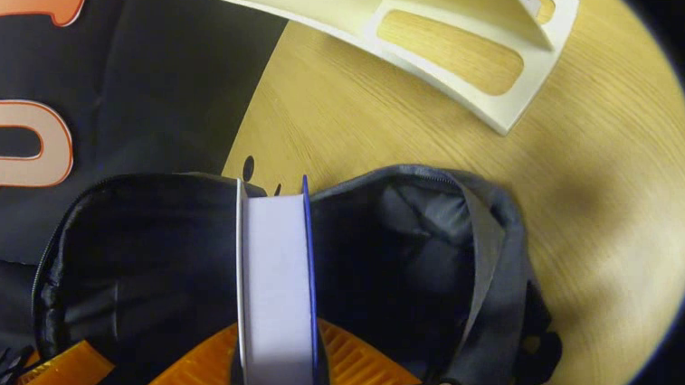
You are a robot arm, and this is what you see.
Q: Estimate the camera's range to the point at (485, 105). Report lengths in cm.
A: The z-distance from the camera to the point at (485, 105) is 18.6 cm.
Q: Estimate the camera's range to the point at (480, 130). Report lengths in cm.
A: In this image, the depth of the point at (480, 130) is roughly 19.3 cm.
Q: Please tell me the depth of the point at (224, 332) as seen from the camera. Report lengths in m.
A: The point at (224, 332) has a depth from the camera of 0.115 m.
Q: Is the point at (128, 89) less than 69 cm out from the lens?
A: yes
